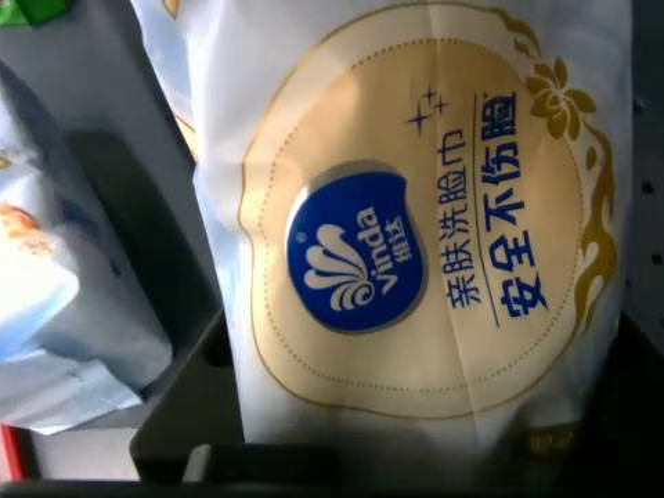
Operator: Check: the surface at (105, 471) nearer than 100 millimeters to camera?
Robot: no
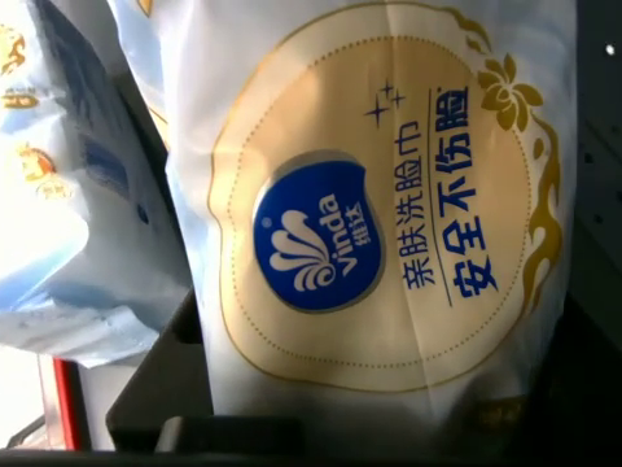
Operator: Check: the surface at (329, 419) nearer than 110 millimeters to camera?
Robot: yes
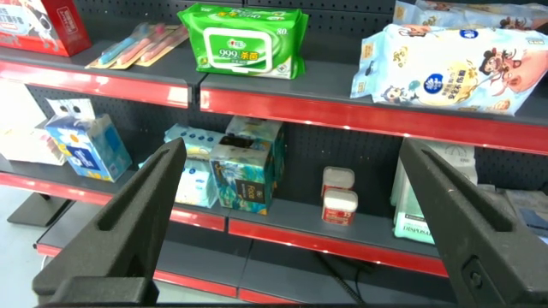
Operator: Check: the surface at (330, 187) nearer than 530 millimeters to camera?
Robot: no
